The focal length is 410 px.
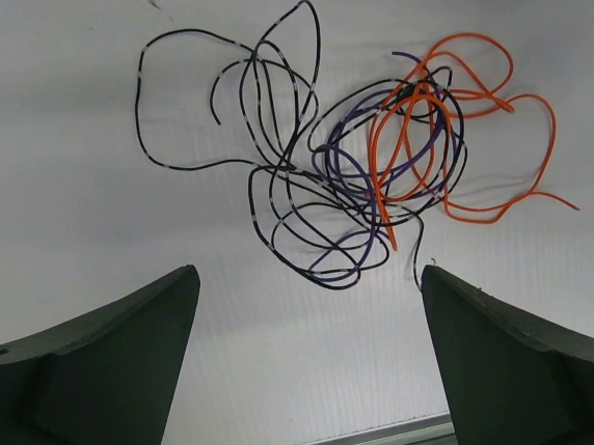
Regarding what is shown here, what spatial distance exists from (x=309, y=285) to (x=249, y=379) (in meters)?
0.071

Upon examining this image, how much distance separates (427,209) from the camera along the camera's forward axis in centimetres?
23.9

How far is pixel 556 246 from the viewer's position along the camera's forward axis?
10.04 inches

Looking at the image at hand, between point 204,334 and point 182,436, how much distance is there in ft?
0.235

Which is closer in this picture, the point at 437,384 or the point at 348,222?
the point at 348,222

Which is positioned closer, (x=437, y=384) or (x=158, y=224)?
(x=158, y=224)

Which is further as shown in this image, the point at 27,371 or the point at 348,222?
the point at 348,222

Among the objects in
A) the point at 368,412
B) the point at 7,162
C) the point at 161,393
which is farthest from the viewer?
the point at 368,412

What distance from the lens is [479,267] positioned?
0.825ft

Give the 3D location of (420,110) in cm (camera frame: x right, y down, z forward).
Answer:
(6.9, -6.3, 22.7)

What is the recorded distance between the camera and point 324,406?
25.9 cm

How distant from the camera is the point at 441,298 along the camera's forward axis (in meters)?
0.123

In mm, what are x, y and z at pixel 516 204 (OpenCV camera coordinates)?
(136, -11, 246)

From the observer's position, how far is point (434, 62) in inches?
8.74

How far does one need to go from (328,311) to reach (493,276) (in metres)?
0.110

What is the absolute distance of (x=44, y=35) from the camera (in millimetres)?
198

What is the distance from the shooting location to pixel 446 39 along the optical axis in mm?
220

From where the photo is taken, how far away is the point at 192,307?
14.1 centimetres

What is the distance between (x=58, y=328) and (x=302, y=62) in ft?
0.573

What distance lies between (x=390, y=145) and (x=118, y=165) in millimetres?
149

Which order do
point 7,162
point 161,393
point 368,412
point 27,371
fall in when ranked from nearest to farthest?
point 27,371 < point 161,393 < point 7,162 < point 368,412

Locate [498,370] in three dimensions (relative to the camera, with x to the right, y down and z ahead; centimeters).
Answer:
(4.3, 3.2, 8.4)

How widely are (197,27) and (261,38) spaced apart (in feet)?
0.105
